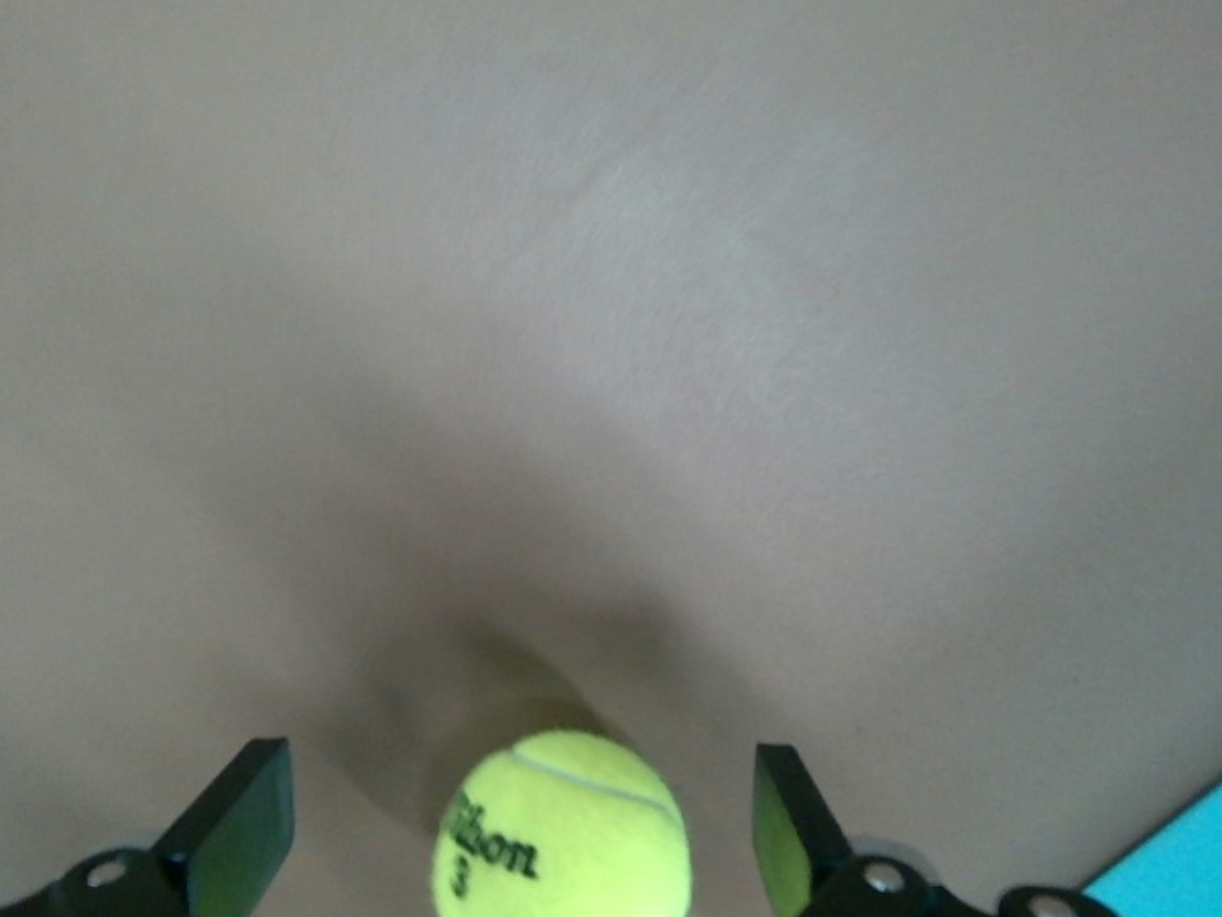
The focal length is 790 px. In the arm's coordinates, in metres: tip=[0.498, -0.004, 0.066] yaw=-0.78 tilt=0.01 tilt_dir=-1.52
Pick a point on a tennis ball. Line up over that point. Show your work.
Tennis ball: at (562, 842)
Where the gripper would land: (541, 650)
Error right in the picture ≈ 0.006 m
Error up in the picture ≈ -0.021 m
Picture right, in the arm's axes = (cos(yaw), sin(yaw)) = (cos(-0.78), sin(-0.78)) = (0.711, -0.703)
Picture up, in the arm's axes = (-sin(yaw), cos(yaw)) = (0.703, 0.711)
Move = error right × picture right + error up × picture up = 0.006 × (0.711, -0.703) + (-0.021) × (0.703, 0.711) = (-0.010, -0.019) m
New position = tip + move = (0.498, -0.004) + (-0.010, -0.019) = (0.488, -0.023) m
Distance to move = √((-0.010)² + (-0.019)²) = 0.021 m
Lined up before moving (within 0.02 m)? 0.021 ≥ 0.02, so no
